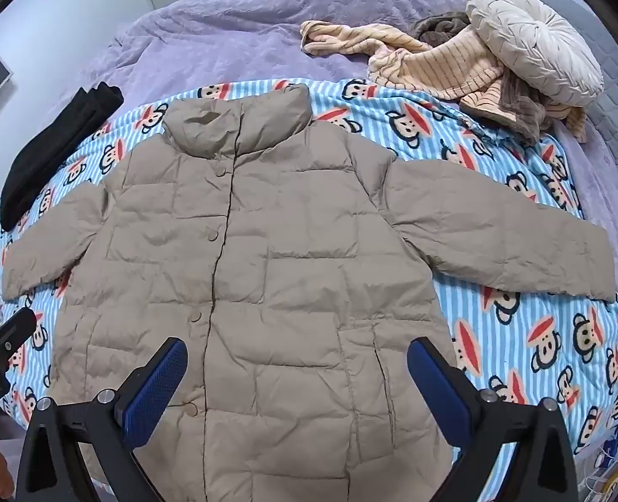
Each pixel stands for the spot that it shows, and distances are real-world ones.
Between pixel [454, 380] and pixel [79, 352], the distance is 40.9 centimetres.
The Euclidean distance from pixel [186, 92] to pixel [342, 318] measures 50.9 centimetres.
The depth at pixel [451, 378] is 7.3 centimetres.
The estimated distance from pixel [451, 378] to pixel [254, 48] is 72.8 centimetres.
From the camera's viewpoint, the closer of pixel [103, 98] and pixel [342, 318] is pixel [342, 318].
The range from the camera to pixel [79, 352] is 23.1 centimetres.
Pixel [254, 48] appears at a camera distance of 50.3 centimetres.
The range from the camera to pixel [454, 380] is 7.1 centimetres.
